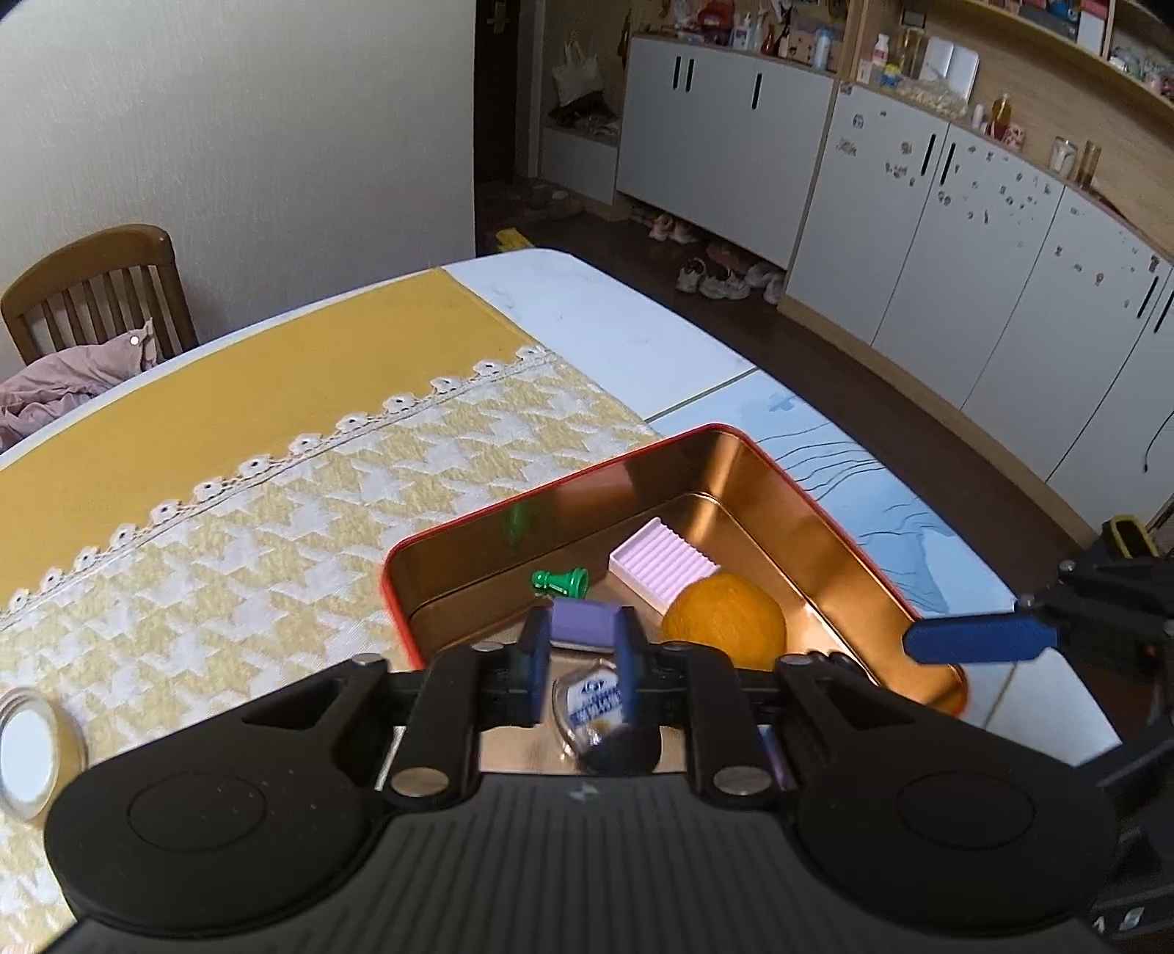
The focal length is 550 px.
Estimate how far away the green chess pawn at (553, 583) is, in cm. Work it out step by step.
Physical span: about 2.8 cm
Edge pixels: (530, 583), (590, 583)
Span in pixels = 590 - 530 = 60 px
Distance = focal length * physical span / span in pixels = 550 * 2.8 / 60 = 25.7 cm
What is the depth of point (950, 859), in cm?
3.8
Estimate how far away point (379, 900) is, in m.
0.039
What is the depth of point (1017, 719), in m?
0.224
